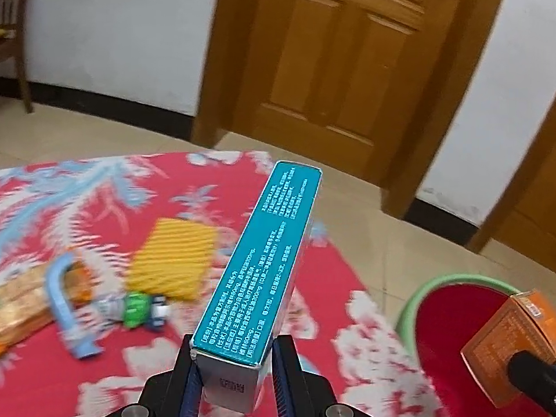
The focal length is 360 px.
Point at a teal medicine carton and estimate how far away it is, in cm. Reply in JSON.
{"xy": [241, 323], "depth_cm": 9.6}
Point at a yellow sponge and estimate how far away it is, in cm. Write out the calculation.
Position in the image: (169, 265)
Opposite edges: (139, 250), (207, 267)
Span in pixels = √((207 - 139)² + (267 - 250)²) = 70 px
Real span ≈ 5.7 cm
Depth = focal length × real span / span in pixels = 360 × 5.7 / 70 = 29.3 cm
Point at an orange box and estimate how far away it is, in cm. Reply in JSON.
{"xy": [527, 323], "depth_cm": 13.9}
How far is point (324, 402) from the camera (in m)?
0.08
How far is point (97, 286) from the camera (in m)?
0.27
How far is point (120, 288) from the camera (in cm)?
26.8
